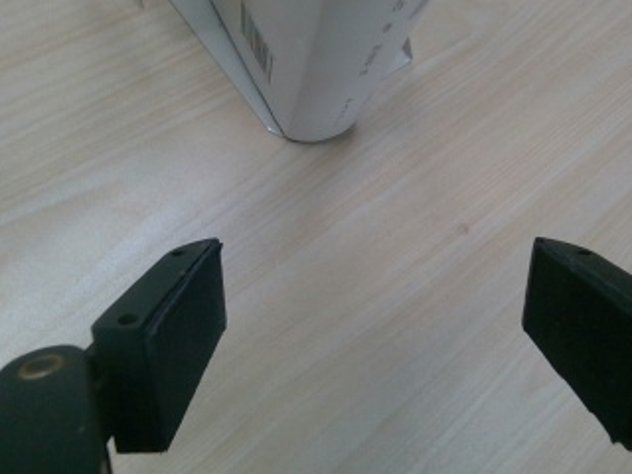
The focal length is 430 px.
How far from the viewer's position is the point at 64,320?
168mm

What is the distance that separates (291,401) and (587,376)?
4.92 inches

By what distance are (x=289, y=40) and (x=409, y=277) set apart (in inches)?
4.44

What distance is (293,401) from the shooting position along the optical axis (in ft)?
0.583

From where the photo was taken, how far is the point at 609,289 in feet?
0.239

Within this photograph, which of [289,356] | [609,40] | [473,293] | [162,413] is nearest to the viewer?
[162,413]

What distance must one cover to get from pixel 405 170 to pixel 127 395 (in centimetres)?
16.7

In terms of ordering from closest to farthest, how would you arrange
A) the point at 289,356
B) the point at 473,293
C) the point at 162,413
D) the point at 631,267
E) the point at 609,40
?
1. the point at 162,413
2. the point at 289,356
3. the point at 473,293
4. the point at 631,267
5. the point at 609,40

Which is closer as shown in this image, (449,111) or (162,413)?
(162,413)

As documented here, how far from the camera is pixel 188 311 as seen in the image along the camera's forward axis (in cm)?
7.9

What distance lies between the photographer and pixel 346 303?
0.622ft

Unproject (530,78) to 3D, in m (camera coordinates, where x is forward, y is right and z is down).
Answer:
(0.232, 0.119, -0.088)

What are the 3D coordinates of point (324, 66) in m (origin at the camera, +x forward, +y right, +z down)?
(0.144, 0.003, -0.058)

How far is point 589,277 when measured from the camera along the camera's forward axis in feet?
0.253

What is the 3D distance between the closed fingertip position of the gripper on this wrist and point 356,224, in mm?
85

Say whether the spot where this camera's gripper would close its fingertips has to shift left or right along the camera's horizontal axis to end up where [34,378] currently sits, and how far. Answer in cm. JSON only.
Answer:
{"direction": "left", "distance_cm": 5.3}

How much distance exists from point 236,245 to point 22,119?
3.93 inches

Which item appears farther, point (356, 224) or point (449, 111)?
point (449, 111)

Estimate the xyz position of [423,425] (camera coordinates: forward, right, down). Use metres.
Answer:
(0.186, 0.047, 0.083)

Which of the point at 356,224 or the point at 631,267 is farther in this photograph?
the point at 631,267

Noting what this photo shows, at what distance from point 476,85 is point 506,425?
6.71 inches

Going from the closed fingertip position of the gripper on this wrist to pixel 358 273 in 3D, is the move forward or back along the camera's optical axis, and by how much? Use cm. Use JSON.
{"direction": "forward", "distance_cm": 8.0}

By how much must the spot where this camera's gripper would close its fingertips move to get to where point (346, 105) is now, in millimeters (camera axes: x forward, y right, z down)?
(59, -2, -60)

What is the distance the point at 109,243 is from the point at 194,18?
0.110 metres

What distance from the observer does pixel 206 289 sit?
8.7 cm

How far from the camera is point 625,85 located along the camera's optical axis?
0.245 metres

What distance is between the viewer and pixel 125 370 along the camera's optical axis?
6.6cm
